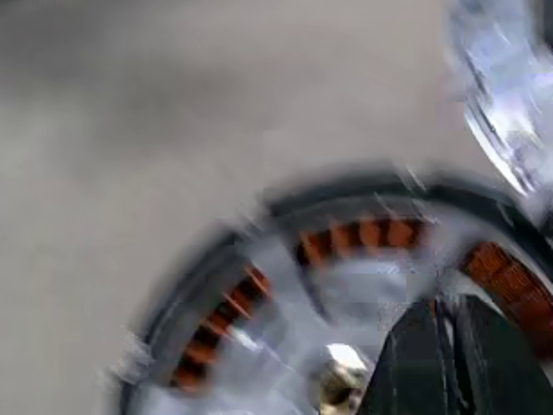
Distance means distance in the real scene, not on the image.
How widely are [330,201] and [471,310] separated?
0.039 m

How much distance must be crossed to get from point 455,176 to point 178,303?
53mm

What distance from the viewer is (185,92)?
0.580ft

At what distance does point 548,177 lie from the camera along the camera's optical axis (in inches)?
4.45

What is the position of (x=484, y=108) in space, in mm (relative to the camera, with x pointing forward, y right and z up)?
(123, 37, 18)

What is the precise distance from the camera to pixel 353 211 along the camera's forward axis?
4.65 inches

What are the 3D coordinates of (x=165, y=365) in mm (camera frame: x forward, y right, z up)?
(122, -19, -27)

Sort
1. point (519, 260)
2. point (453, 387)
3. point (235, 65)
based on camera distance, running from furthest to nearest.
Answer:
point (235, 65)
point (519, 260)
point (453, 387)

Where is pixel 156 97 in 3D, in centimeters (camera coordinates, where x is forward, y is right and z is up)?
(18.0, -2.9, 2.7)

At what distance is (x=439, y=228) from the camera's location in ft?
0.370

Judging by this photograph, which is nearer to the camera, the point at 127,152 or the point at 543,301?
the point at 543,301

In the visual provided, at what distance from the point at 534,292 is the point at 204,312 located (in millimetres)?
55

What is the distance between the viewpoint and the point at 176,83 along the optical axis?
17.9 centimetres

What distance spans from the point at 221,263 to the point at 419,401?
0.057 meters

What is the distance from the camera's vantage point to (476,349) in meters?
0.080

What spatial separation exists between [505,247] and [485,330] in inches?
1.22

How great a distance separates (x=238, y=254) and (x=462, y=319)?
0.048m

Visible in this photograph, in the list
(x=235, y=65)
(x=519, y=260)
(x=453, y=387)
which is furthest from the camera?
(x=235, y=65)

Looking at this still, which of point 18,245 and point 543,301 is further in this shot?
point 18,245

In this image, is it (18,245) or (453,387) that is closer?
(453,387)

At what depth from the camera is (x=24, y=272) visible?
0.179m

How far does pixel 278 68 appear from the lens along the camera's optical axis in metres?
0.167

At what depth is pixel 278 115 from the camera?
162 millimetres
